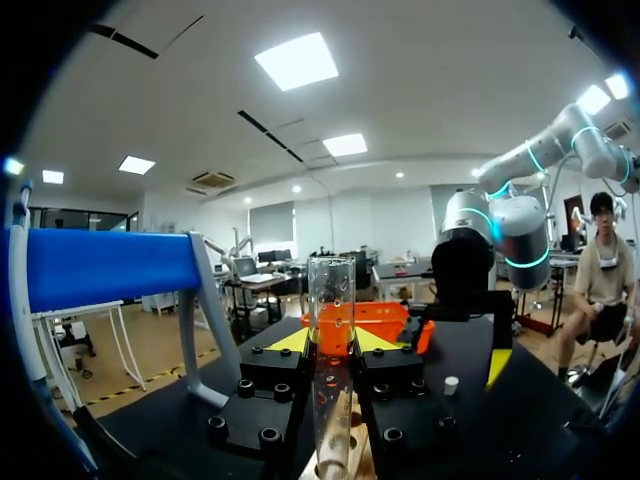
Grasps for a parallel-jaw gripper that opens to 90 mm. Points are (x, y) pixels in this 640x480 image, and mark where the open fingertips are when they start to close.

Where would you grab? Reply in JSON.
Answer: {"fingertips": [[434, 395], [461, 382]]}

